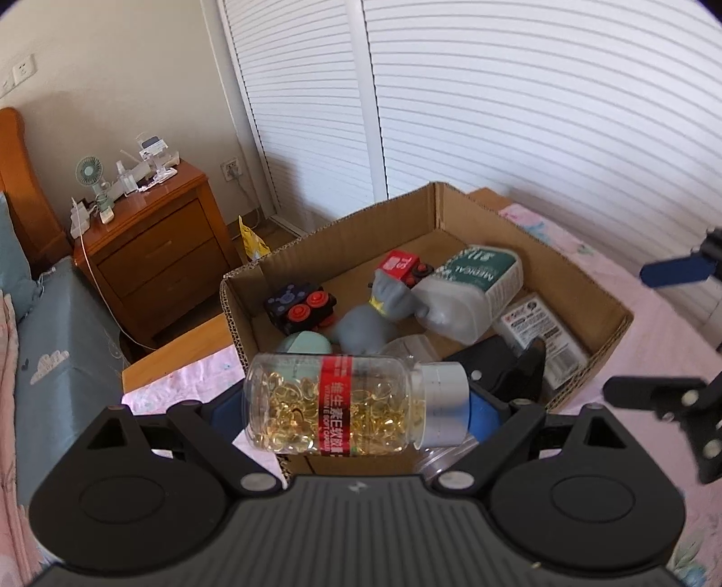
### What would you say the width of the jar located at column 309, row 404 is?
38 mm

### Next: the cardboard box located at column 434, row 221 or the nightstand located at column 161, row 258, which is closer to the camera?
the cardboard box

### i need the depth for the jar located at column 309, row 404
115 mm

